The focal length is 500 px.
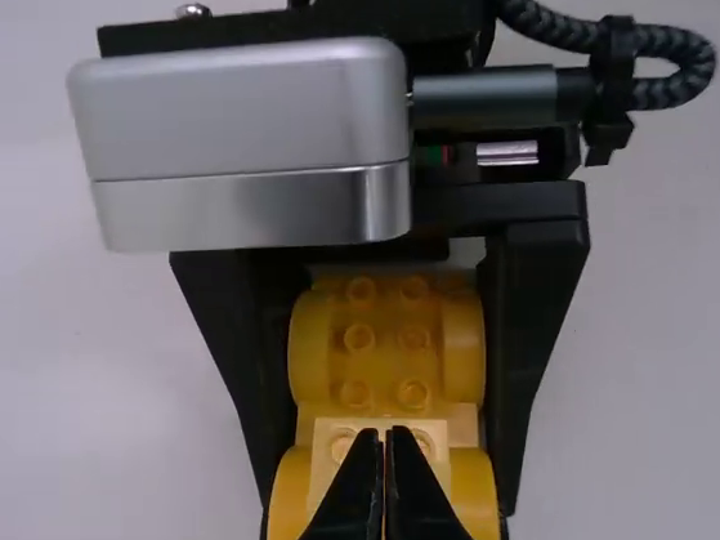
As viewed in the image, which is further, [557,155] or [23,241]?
[23,241]

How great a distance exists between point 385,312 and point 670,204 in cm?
13.4

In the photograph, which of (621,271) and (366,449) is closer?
(366,449)

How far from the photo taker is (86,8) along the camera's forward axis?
0.295 m

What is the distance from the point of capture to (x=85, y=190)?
22.5 centimetres

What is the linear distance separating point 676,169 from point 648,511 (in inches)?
5.23

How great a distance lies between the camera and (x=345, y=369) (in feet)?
0.426

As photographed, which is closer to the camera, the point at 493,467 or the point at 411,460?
the point at 411,460

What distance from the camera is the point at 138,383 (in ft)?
0.582

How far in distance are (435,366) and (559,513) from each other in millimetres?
62

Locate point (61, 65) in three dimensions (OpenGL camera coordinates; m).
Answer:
(-0.158, 0.108, -0.271)

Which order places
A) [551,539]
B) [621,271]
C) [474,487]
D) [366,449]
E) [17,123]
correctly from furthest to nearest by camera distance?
[17,123]
[621,271]
[551,539]
[474,487]
[366,449]

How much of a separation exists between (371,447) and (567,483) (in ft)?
0.315

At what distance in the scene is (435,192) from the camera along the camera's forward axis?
115mm

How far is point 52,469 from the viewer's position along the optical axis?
0.543ft

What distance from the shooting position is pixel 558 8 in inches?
10.06

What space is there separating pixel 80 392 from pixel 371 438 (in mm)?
137

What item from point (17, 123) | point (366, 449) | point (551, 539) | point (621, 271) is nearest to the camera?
point (366, 449)

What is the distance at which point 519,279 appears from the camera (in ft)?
0.373

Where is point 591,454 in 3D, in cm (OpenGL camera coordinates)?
(7.1, -5.7, -15.0)

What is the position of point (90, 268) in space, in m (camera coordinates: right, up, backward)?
(-0.107, 0.000, -0.203)

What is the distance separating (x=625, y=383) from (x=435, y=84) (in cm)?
13.6

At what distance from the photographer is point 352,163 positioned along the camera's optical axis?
6.2 cm
